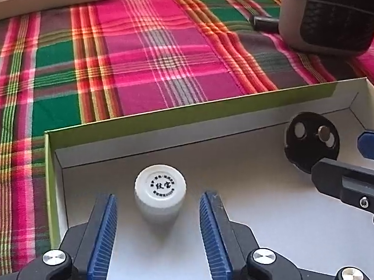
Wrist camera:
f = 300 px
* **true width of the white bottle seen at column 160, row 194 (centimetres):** 2.7
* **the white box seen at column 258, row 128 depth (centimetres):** 19.9
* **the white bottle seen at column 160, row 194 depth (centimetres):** 14.9
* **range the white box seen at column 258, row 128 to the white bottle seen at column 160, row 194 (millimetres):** 91
